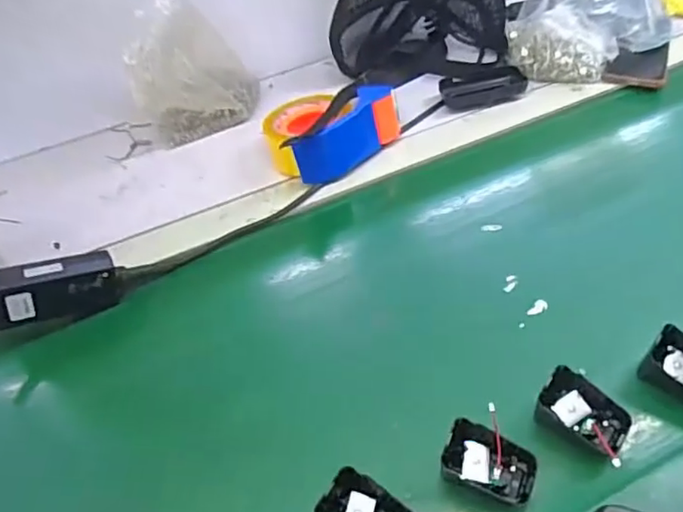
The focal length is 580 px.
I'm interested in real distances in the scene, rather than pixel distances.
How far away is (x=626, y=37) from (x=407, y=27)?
1.089 feet

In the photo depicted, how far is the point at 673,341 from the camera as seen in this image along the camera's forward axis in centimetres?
46.0

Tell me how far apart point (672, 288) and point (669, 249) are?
44 mm

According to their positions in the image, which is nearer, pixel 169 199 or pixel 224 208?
pixel 224 208

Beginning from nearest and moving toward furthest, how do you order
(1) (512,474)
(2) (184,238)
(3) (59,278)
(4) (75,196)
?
(1) (512,474) < (3) (59,278) < (2) (184,238) < (4) (75,196)

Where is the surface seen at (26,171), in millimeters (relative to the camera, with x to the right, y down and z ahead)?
(-364, -98, 709)

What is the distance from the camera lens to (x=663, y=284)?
644 mm

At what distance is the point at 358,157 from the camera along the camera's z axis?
2.254 ft

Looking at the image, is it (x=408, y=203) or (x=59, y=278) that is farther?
(x=408, y=203)

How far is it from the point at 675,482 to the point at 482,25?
635 millimetres

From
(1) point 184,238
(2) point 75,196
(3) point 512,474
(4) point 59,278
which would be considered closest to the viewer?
(3) point 512,474

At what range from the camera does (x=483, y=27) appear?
81.3 cm

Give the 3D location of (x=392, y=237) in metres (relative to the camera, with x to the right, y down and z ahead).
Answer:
(0.069, -0.025, 0.780)

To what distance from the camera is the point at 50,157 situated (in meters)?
0.719

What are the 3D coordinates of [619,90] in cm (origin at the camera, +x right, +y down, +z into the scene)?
(36.6, -21.8, 74.6)

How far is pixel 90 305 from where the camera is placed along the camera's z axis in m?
0.601

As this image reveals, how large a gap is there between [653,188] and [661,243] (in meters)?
0.066

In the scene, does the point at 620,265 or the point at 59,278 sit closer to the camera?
the point at 59,278

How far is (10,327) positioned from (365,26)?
567 millimetres

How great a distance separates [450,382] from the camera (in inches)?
31.01

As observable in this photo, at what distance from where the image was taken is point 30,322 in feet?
1.868

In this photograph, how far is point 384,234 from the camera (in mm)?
777

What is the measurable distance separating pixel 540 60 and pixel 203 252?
0.495 m
